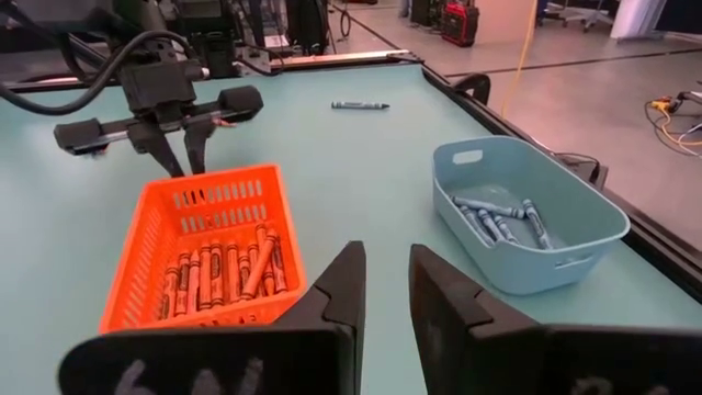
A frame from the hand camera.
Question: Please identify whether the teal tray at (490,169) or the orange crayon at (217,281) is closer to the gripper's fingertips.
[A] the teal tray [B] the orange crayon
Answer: [B] the orange crayon

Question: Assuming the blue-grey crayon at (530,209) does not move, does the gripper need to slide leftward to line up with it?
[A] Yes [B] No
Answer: [B] No

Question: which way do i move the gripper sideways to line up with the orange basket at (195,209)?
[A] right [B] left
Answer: [B] left

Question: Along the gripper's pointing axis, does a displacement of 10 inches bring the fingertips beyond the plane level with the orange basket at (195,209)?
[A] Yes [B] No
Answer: [A] Yes

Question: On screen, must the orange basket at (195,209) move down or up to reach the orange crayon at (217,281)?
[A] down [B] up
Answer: [A] down

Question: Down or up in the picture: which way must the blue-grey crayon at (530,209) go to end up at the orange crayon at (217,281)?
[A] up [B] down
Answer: [B] down

